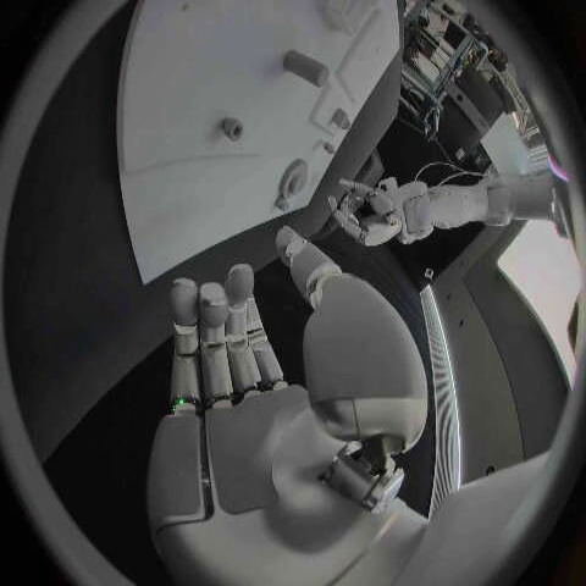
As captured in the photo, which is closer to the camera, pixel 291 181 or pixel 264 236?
pixel 291 181

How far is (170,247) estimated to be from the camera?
0.144 m

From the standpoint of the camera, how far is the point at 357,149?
1.363ft

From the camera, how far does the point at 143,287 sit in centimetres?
15.1

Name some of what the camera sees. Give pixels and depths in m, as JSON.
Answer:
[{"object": "board", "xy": [195, 136], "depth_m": 0.086}]

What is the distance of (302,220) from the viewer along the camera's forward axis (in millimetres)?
481

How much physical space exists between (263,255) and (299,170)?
21.6 cm

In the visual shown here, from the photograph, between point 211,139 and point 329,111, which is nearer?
point 211,139

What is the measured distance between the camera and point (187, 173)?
0.106m

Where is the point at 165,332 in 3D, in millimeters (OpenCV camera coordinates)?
(-217, 57, 241)

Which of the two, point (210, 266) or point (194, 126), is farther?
point (210, 266)

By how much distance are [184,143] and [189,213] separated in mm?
64

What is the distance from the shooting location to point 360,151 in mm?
452

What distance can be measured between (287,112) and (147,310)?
263mm

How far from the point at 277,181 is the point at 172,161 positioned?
6.65 inches

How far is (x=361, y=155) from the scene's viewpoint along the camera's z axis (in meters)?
0.491

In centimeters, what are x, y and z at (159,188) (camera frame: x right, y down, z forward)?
(-9.8, -6.4, 9.3)

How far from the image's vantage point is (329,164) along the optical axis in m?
0.329
